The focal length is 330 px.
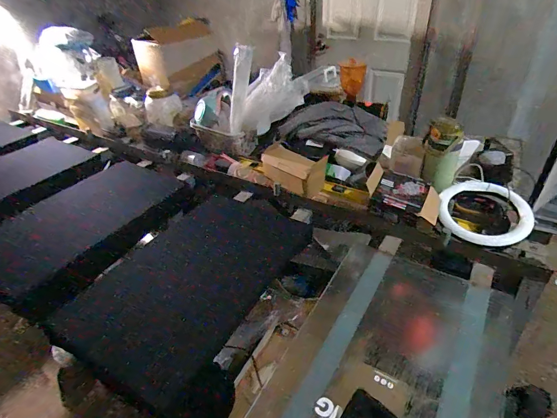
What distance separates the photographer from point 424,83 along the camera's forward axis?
7.066 feet

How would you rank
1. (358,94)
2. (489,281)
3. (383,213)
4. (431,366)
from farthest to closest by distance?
(358,94) → (383,213) → (489,281) → (431,366)

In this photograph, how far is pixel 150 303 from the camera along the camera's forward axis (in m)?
0.84

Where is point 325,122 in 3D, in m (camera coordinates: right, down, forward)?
(0.183, -0.335, 1.256)

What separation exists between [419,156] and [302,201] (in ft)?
1.34

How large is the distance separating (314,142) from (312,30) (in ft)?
5.33

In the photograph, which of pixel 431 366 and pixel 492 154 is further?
pixel 492 154

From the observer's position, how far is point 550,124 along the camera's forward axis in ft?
5.75

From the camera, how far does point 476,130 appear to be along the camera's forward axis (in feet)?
6.61

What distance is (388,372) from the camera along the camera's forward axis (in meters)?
0.66

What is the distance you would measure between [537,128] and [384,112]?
1155 millimetres

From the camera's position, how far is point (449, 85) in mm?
2058

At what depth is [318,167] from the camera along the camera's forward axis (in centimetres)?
107.6

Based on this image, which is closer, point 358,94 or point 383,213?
point 383,213

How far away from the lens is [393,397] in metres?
0.61

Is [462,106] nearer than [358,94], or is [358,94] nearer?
[358,94]

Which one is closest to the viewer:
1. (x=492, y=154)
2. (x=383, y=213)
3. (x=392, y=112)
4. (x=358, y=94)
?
(x=383, y=213)

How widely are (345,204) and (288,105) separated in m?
0.46

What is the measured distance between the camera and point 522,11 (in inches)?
65.01

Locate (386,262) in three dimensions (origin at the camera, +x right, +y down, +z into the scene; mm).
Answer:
(302, 147, 903)

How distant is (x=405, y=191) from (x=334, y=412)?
2.004 ft

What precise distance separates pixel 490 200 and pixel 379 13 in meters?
1.74

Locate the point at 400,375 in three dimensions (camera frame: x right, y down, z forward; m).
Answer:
(0.245, 0.333, 0.649)
